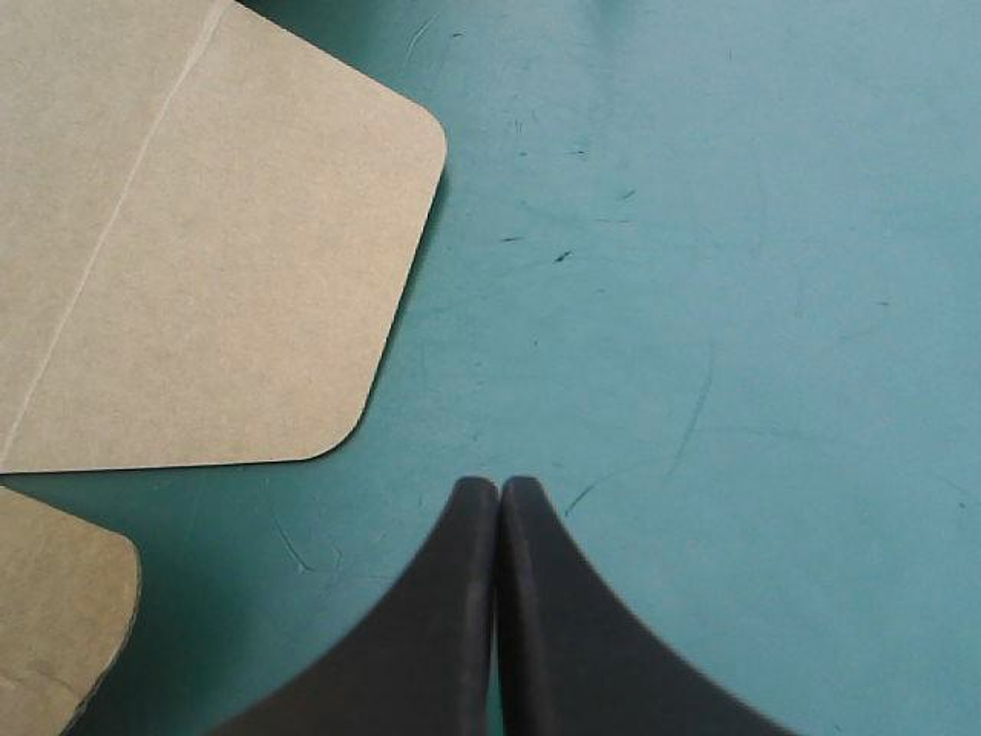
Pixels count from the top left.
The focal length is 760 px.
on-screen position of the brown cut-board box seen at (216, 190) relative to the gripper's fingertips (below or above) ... above
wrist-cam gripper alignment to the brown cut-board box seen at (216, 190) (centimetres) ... 9 left; 3 up
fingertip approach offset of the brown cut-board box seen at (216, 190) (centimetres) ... 15
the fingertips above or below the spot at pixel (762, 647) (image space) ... above
